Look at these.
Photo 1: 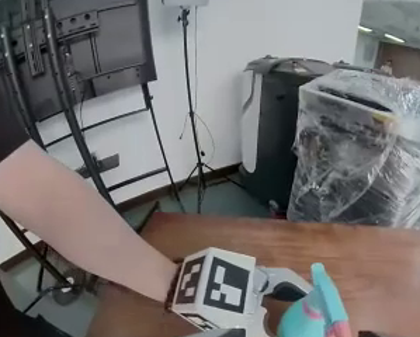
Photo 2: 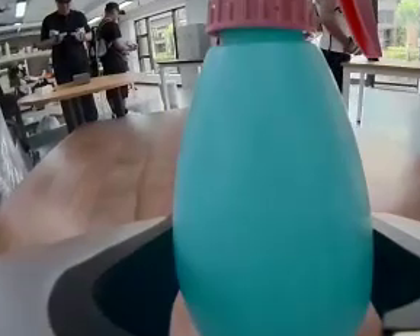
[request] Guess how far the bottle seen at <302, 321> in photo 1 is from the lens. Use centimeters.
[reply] 19.5cm
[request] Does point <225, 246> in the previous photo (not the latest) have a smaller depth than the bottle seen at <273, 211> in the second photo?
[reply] no
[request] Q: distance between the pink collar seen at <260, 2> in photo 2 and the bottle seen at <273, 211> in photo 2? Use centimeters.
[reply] 7.4cm
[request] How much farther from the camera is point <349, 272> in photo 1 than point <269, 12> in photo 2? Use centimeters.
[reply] 27.2cm
